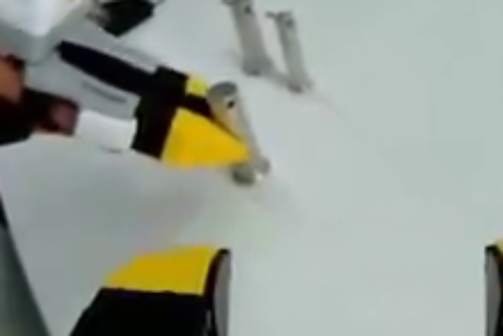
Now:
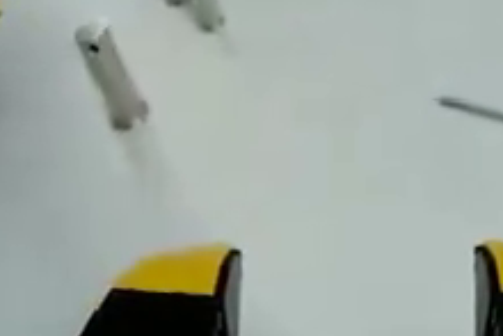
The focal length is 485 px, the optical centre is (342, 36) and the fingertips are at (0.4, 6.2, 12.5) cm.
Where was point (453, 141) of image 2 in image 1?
out of view
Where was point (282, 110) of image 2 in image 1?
[393, 145]
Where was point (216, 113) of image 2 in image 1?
[334, 157]
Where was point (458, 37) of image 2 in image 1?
out of view
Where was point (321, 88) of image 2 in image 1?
[419, 121]
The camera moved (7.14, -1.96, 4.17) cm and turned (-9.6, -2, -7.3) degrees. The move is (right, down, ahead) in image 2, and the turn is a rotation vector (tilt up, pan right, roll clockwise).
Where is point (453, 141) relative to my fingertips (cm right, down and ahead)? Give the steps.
In image 1: out of view, so can't triangulate
Depth ≈ 23.8 cm
Right of the camera ≈ 5.6 cm
Down from the camera ≈ 5.3 cm
Offset = (right, down, depth) - fingertips = (5.6, 5.3, 23.8) - (0.4, 6.2, 12.5) = (5.2, -0.9, 11.3) cm
Would the fingertips close on that exact spot? no
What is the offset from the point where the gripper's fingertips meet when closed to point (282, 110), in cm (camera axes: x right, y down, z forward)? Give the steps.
In image 1: (393, 145)
Lens distortion: small
Corrected for the turn = (393, 145) rotated by (9.6, 2, 7.3) degrees = (400, 69)
Shift in x = 400 - 282 = 118 px
Pixels from centre = 400 - 342 = 58 px
Depth = (focal length × move right - pixels from centre × move ahead) / shift = (485 × 7.14 - 58 × 4.17) / 118 = (3462.9 - 241.86) / 118 = 3221.04 / 118 = 27.3 cm
Right of the camera = (x - centre x) × depth / focal length = (282 - 342) × 27.3 / 485 = -3.4 cm
Down from the camera = (y - centre y) × depth / focal length = (110 - 36) × 27.3 / 485 = 4.2 cm
Offset = (right, down, depth) - fingertips = (-3.4, 4.2, 27.3) - (0.4, 6.2, 12.5) = (-3.8, -2.0, 14.8) cm
Would the fingertips close on that exact spot? no
